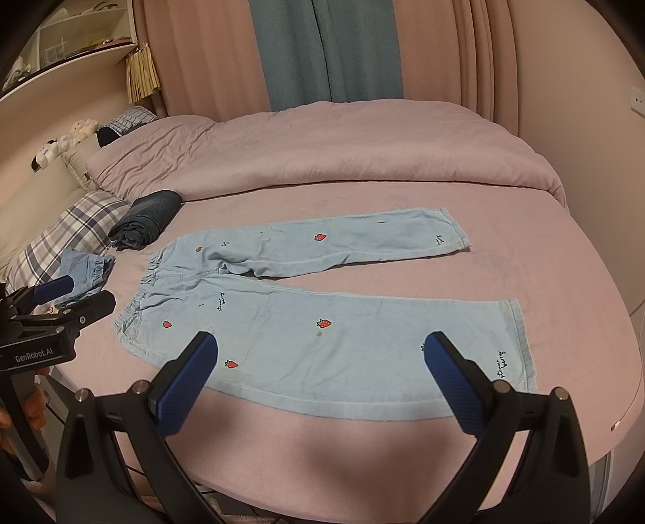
the point at <268, 61> minus the point at <181, 442> depth: 728 millimetres
the point at <444, 173> depth from viewpoint: 530 millimetres
the point at <248, 286> ↔ the point at <444, 173> distance: 513 millimetres
sensor-to-point at <148, 265> distance: 489 millimetres
